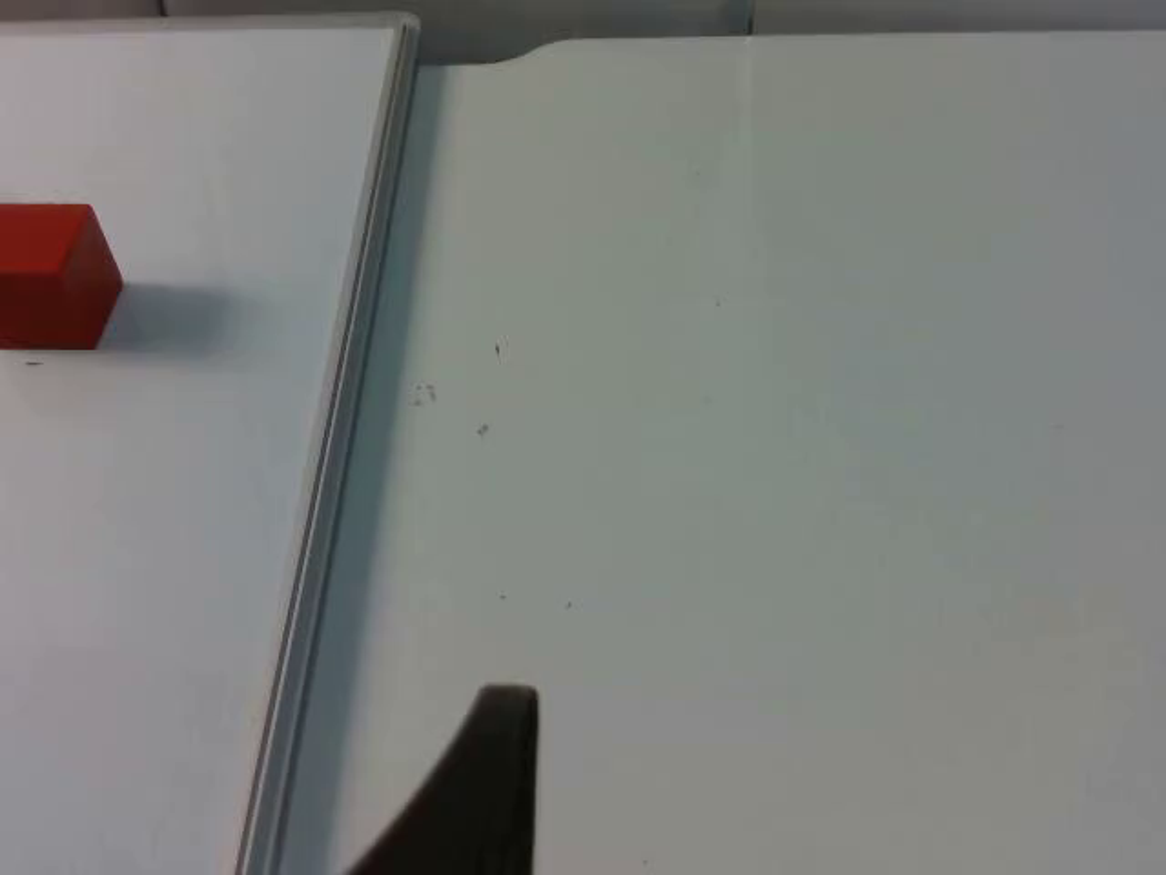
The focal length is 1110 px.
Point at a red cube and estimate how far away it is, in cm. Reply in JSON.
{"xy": [55, 274], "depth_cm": 50.2}
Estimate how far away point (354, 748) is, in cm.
41.5
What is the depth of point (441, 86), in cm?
70.4
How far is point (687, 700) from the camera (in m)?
0.423
